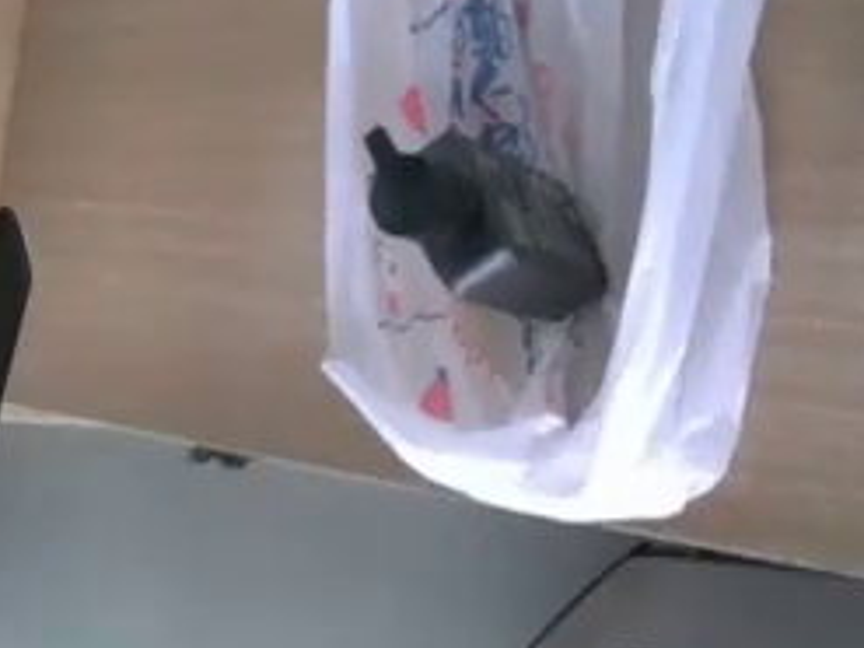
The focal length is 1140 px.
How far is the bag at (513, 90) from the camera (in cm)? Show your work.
True span ~ 17.2 cm
Endpoints: (326, 83), (752, 101)
Apparent span = sqrt((752 - 326)**2 + (101 - 83)**2) = 426 px
Distance = focal length * true span / apparent span = 1140 * 17.2 / 426 = 46.0 cm
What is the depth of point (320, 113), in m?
0.618
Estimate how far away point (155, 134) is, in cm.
68.4
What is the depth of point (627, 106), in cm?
49.7
